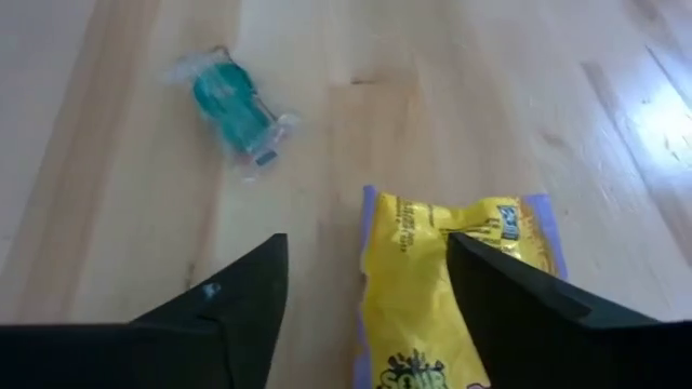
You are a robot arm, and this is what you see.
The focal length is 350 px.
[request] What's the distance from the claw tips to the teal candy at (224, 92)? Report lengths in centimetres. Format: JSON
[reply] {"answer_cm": 9.4}
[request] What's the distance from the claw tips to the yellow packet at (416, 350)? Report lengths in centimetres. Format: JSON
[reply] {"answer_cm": 3.0}
